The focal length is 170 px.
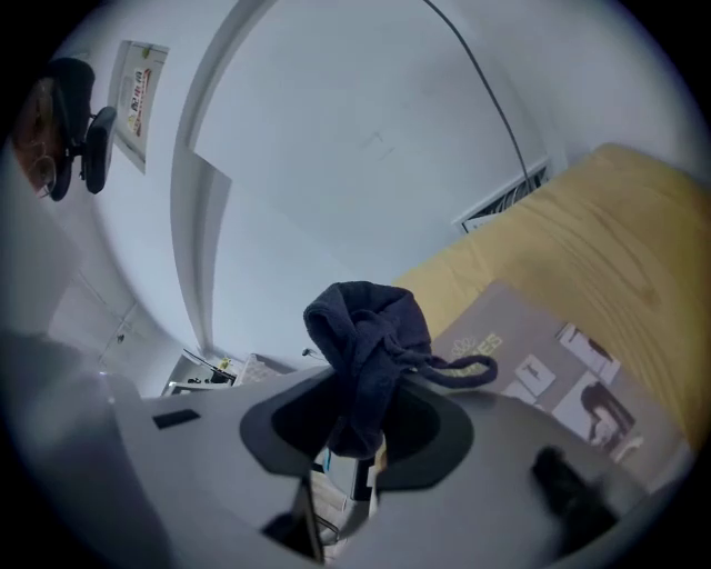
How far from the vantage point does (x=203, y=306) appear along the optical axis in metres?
1.226

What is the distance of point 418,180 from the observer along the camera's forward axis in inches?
13.59

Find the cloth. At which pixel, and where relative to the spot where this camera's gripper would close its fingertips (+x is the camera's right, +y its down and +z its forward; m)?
[366, 332], offset (0.012, -0.026, -0.014)

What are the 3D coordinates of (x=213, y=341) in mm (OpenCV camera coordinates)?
(-2089, 832, 1944)

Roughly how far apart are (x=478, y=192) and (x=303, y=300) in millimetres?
846

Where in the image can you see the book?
(543, 366)

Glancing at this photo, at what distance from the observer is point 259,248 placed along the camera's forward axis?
0.672 meters

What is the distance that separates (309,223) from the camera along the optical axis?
18.57 inches

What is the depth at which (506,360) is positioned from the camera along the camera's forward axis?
11.1 cm

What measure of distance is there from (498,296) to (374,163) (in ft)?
1.186

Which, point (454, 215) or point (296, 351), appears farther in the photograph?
point (296, 351)

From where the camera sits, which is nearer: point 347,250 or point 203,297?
point 347,250

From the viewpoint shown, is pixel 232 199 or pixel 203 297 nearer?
pixel 232 199

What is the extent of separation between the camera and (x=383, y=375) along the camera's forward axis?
8.1 centimetres

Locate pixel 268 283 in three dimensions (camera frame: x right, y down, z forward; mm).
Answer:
(-466, -5, 823)

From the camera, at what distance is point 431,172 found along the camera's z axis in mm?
326

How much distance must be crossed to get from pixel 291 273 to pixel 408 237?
21.13 inches

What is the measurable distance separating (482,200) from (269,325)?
1373mm

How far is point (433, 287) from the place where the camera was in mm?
276

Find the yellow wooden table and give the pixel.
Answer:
(606, 221)
